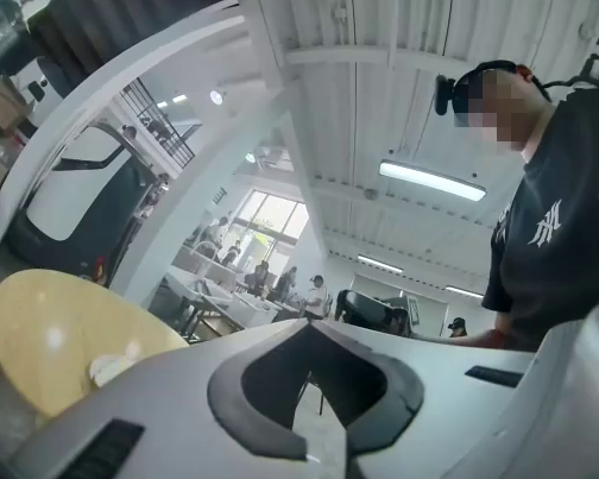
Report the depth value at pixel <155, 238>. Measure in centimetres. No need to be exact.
Pixel <155, 238> has a depth from the camera of 91 centimetres.
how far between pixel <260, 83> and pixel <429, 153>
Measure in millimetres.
As the crow flies, pixel <260, 83> to pixel <429, 153> is 4739 millimetres.
